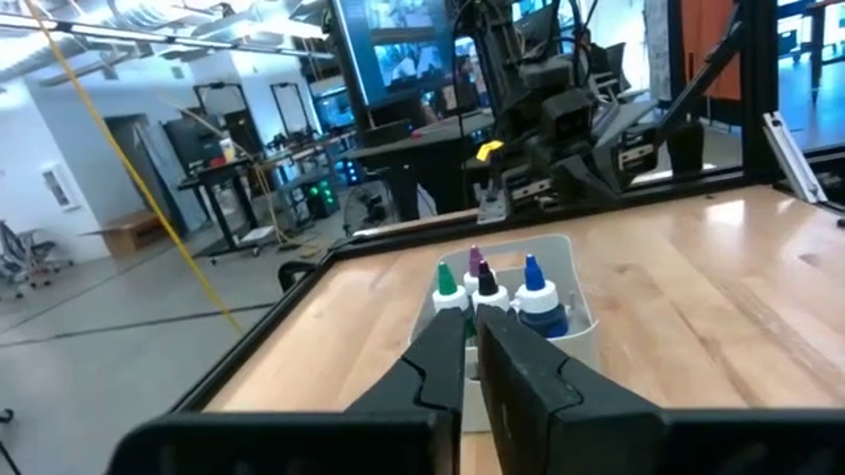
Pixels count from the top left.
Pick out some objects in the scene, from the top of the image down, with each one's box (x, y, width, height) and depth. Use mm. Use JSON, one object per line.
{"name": "large display screen", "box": [335, 0, 117, 107], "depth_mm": 1428}
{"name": "black computer monitor", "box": [375, 42, 71, 52], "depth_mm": 1448}
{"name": "black standing desk", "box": [342, 112, 152, 110], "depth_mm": 1210}
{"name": "black standing desk", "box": [178, 158, 97, 106], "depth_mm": 4191}
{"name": "cardboard box", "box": [88, 210, 78, 47], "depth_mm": 5586}
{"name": "office chair", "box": [0, 220, 73, 68], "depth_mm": 5284}
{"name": "gray plastic bin", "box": [411, 235, 190, 198], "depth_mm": 465}

